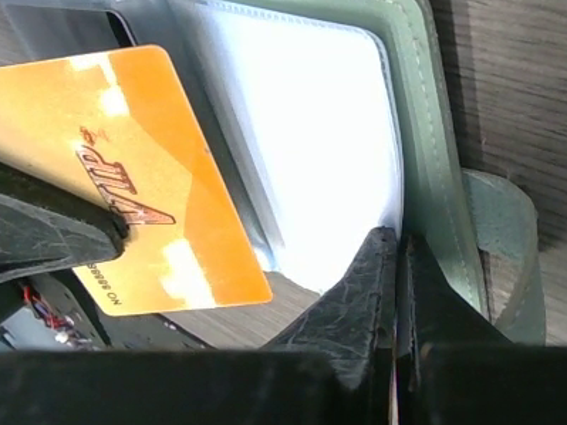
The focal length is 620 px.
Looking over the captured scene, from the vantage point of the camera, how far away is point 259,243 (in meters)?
0.196

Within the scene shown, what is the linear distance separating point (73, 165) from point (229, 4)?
62 millimetres

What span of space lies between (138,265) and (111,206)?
2.2 cm

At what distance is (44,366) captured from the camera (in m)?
0.038

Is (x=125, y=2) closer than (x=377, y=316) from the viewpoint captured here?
No

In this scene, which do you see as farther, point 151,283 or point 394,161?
point 151,283

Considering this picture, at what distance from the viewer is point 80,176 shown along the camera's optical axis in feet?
0.563

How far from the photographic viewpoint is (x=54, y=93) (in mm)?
156

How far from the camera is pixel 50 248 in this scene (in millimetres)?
179

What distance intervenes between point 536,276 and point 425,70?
49 mm

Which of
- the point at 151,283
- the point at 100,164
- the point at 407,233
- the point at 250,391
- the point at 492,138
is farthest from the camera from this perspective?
the point at 151,283

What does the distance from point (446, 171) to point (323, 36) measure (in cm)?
3.7

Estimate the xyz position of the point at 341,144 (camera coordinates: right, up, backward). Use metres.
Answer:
(0.014, 0.016, -0.140)

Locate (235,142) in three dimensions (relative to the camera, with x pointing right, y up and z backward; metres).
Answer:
(-0.012, 0.019, -0.173)

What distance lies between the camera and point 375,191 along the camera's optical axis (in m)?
0.142

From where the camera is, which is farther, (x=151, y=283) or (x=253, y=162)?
(x=151, y=283)

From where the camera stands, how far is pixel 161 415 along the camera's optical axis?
0.035 metres

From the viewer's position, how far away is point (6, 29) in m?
0.247

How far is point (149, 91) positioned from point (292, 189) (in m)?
0.043

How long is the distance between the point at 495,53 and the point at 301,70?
0.045m

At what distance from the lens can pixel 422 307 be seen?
94mm

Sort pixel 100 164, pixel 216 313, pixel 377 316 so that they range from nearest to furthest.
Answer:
1. pixel 377 316
2. pixel 100 164
3. pixel 216 313

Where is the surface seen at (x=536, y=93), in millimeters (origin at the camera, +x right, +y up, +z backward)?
(44, 21, -101)
